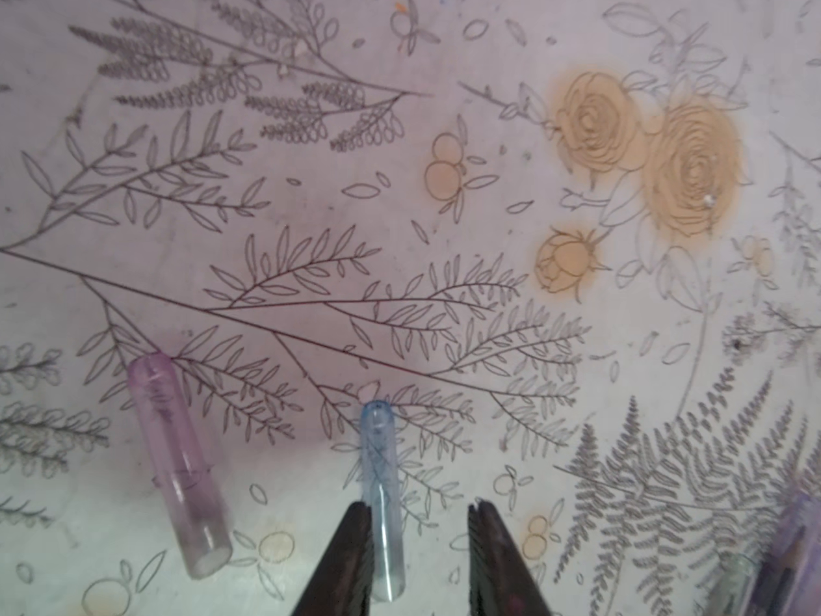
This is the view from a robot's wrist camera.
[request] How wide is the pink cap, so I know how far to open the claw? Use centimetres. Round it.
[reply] Somewhere near 1 centimetre.
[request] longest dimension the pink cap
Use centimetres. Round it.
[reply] Maybe 5 centimetres.
